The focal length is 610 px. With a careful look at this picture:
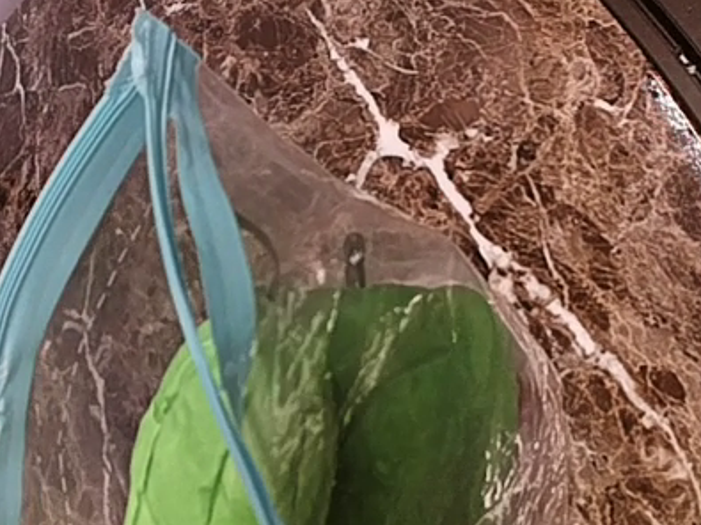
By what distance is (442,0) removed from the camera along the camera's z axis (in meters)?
0.268

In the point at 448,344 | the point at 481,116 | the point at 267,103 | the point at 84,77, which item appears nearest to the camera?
the point at 448,344

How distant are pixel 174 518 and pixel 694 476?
0.174 metres

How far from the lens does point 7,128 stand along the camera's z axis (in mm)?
471

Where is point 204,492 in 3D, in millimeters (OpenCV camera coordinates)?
(-23, 36, 89)

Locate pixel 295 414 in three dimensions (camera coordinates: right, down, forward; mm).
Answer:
(-9, 25, 97)

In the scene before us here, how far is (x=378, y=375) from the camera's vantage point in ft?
0.367

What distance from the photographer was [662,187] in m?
0.203

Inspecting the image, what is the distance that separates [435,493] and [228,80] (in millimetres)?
272

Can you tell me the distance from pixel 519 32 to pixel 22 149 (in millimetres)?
395

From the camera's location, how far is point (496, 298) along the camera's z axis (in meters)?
0.227

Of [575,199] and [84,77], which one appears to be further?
[84,77]

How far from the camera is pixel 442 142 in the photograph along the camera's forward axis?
25.3 centimetres

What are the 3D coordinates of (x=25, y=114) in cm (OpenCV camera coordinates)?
(-27.2, -13.2, 45.7)

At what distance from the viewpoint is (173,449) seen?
0.091 meters

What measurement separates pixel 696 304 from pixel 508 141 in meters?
0.097

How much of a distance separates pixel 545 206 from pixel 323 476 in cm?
16.0

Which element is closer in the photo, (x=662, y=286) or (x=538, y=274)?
(x=662, y=286)

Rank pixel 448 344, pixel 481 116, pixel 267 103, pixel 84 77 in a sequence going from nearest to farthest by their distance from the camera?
pixel 448 344, pixel 481 116, pixel 267 103, pixel 84 77

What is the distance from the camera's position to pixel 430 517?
0.118m

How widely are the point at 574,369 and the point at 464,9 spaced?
0.539 feet

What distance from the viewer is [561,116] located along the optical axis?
228 millimetres

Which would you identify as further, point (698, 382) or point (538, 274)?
point (538, 274)
